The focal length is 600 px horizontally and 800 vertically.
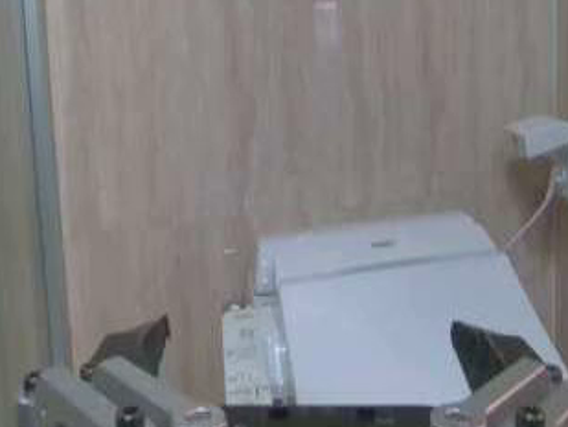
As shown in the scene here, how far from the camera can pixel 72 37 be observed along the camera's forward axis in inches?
45.47

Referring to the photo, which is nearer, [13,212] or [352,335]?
[352,335]

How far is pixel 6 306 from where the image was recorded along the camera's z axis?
1.060 metres

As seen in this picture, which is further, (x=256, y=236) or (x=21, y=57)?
(x=256, y=236)

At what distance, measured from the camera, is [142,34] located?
117.1 cm

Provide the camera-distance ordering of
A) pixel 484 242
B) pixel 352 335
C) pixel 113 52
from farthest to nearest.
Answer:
pixel 113 52, pixel 484 242, pixel 352 335

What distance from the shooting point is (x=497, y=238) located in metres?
1.336

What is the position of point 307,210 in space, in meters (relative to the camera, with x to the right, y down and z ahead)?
(0.049, -0.007, 1.269)

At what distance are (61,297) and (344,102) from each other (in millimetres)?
649

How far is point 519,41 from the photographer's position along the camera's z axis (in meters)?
1.280

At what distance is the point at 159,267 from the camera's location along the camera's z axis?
123.3 centimetres

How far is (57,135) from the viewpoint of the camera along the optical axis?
1.179m

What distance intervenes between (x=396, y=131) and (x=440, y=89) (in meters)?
0.119

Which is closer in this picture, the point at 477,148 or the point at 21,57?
the point at 21,57

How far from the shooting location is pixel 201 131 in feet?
3.982

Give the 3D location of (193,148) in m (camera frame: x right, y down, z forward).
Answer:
(-0.186, -0.102, 1.216)

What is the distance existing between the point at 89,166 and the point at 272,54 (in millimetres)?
407

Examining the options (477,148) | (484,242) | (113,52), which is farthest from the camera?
(477,148)

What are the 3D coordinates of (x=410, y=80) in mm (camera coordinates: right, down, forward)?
(270, -216, 1260)

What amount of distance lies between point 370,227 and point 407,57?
12.48 inches

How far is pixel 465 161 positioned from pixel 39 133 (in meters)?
0.888

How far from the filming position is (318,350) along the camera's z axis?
2.868 ft

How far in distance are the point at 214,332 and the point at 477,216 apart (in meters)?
0.606
